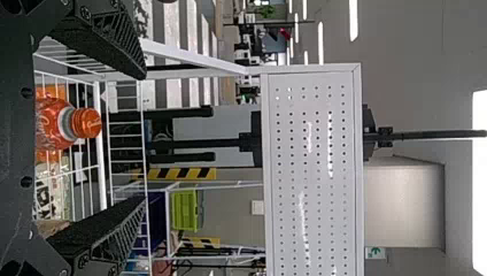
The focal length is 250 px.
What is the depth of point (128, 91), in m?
2.05
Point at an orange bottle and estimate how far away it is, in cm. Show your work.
Pixel: (67, 123)
Edge pixels: (68, 104), (68, 146)
Span in the image = 146 − 104 = 42 px
Real span ≈ 5.3 cm
Depth = focal length × real span / span in the image = 250 × 5.3 / 42 = 31.5 cm
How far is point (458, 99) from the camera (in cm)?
188.0
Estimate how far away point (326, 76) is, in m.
0.47
